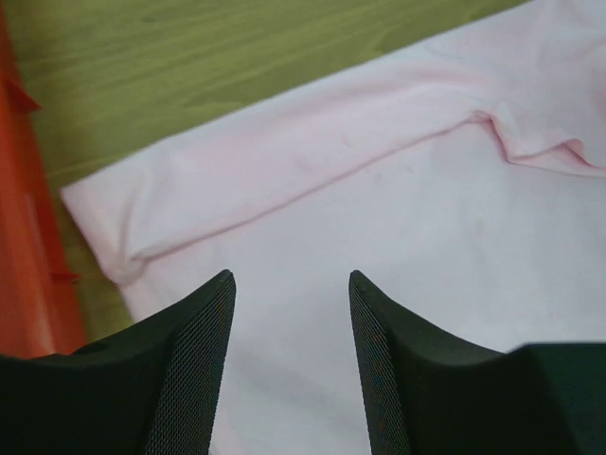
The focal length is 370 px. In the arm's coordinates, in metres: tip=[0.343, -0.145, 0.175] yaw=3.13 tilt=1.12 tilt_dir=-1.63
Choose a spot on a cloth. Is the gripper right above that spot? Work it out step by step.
Cloth: at (375, 170)
Spot straight below the gripper: (279, 301)
Gap right in the image ≈ 0.083 m
Gap up in the image ≈ 0.115 m
Image right, in the arm's axes = (cos(yaw), sin(yaw)) = (cos(3.13), sin(3.13)) = (-1.000, 0.012)
Image up, in the arm's axes = (-sin(yaw), cos(yaw)) = (-0.012, -1.000)
Move = gap right × image right + gap up × image up = 0.083 × (-1.000, 0.012) + 0.115 × (-0.012, -1.000) = (-0.084, -0.114) m
New position = tip + move = (0.343, -0.145) + (-0.084, -0.114) = (0.259, -0.259) m
Length of the move = √((-0.084)² + (-0.114)²) = 0.142 m
Lined up (within 0.02 m)? 0.142 ≥ 0.02, so no
